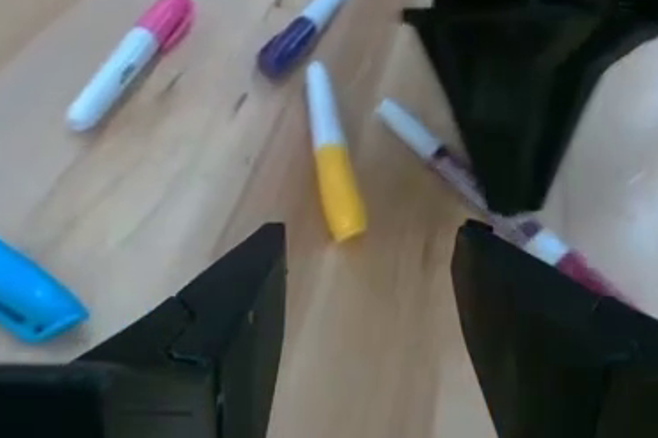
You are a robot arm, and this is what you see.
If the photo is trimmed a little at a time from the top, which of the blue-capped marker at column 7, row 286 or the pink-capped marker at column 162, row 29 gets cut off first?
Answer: the pink-capped marker
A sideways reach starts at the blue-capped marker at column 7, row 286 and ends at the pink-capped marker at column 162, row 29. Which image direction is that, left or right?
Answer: right
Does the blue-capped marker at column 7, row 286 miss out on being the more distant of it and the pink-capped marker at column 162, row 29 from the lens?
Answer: yes
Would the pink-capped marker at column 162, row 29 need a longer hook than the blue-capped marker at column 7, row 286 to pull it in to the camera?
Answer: yes
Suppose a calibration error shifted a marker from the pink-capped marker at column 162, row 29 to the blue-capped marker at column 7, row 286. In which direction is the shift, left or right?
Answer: left
